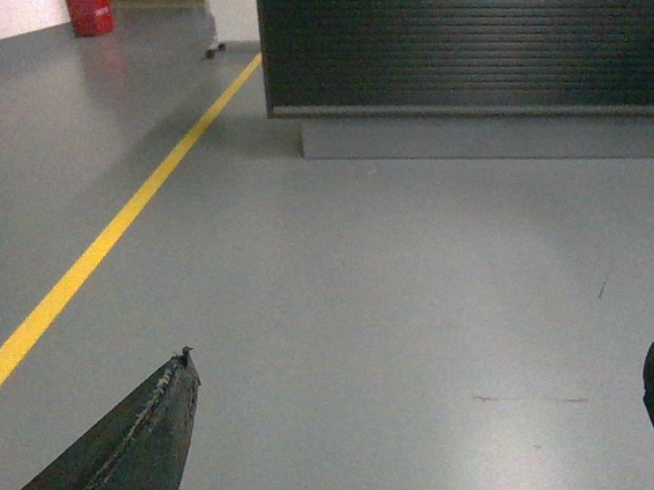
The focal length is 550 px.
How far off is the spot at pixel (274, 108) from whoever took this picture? Around 1.69 m.
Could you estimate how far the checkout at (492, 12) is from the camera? 1.48 m from the camera.
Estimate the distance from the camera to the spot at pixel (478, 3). That's 1.47 m.
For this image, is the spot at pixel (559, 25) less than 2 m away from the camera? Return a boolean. true
